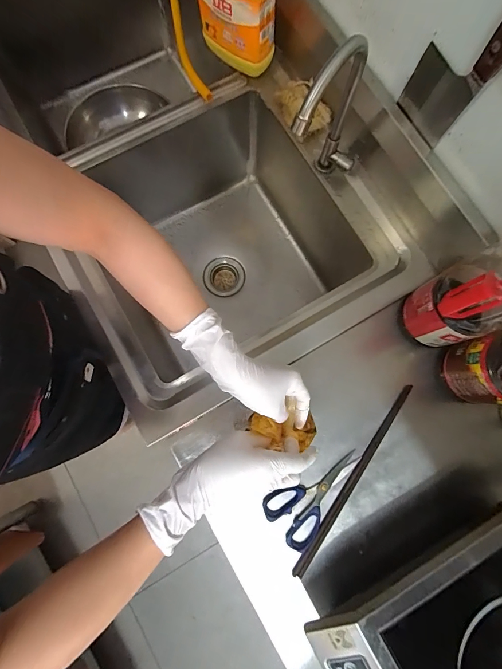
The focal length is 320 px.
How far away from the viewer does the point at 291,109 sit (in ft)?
2.099

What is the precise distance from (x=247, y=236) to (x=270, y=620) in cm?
85.7

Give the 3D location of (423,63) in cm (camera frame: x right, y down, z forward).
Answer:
(25.1, -39.4, 46.7)

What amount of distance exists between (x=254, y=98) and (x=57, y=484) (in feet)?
4.822

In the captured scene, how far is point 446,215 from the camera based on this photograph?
1.765 feet

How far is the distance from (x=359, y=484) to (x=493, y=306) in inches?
13.73

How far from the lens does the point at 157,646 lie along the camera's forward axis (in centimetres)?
115.5

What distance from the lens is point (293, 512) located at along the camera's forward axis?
551mm

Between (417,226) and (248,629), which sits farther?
(248,629)

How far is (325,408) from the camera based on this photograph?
577mm

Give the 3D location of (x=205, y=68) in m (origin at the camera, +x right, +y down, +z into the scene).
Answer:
(-0.127, -0.739, 0.893)

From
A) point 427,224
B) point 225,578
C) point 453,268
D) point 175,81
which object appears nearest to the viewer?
point 453,268

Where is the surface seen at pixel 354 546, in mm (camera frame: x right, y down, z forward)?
(173, 354, 537)

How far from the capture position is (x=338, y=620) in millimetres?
444

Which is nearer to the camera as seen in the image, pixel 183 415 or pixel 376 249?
pixel 183 415

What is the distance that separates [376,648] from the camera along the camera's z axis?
16.54 inches

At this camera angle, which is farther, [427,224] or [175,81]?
[175,81]

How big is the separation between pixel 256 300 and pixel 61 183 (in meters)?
0.638

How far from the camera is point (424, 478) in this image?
0.557m

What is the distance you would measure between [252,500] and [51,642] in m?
0.347

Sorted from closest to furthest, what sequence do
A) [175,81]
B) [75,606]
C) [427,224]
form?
[75,606]
[427,224]
[175,81]

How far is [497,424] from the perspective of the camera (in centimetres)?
60.5

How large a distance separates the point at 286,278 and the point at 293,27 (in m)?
0.513
